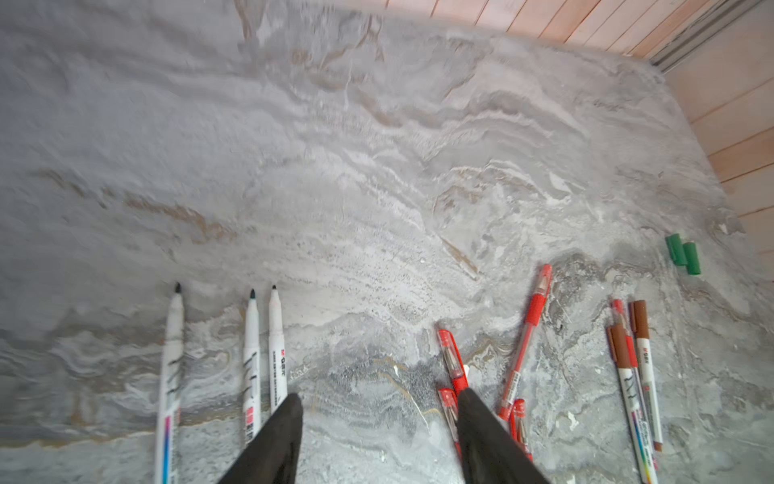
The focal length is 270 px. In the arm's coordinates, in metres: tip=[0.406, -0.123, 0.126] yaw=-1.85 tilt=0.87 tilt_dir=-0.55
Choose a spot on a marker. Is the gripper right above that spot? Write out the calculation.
Marker: at (167, 420)
Going straight down, the gripper lands at: (333, 378)
Gap right in the picture ~ -0.094 m
Gap up in the picture ~ -0.018 m
Picture right, in the arm's axes = (cos(yaw), sin(yaw)) = (cos(-1.85), sin(-1.85)) = (-0.276, -0.961)
Picture up, in the arm's axes = (-sin(yaw), cos(yaw)) = (0.961, -0.276)
Move = gap right * picture right + gap up * picture up = -0.094 * (-0.276, -0.961) + (-0.018) * (0.961, -0.276) = (0.009, 0.095) m
Goal = tip + move = (0.406, -0.123) + (0.009, 0.095) = (0.415, -0.028) m
Distance to move = sqrt(0.009**2 + 0.095**2) = 0.095 m
Lined up (within 0.02 m)? 0.095 >= 0.02, so no
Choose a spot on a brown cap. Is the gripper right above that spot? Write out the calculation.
Brown cap: at (638, 311)
Going straight down, the gripper lands at: (333, 378)
Gap right in the picture ~ 0.339 m
Gap up in the picture ~ 0.058 m
Picture right, in the arm's axes = (cos(yaw), sin(yaw)) = (cos(-1.85), sin(-1.85)) = (-0.276, -0.961)
Picture up, in the arm's axes = (-sin(yaw), cos(yaw)) = (0.961, -0.276)
Move = gap right * picture right + gap up * picture up = 0.339 * (-0.276, -0.961) + 0.058 * (0.961, -0.276) = (-0.038, -0.342) m
Goal = tip + move = (0.406, -0.123) + (-0.038, -0.342) = (0.368, -0.465) m
Distance to move = sqrt((-0.038)**2 + (-0.342)**2) = 0.344 m
Lined up (within 0.02 m)? 0.344 >= 0.02, so no
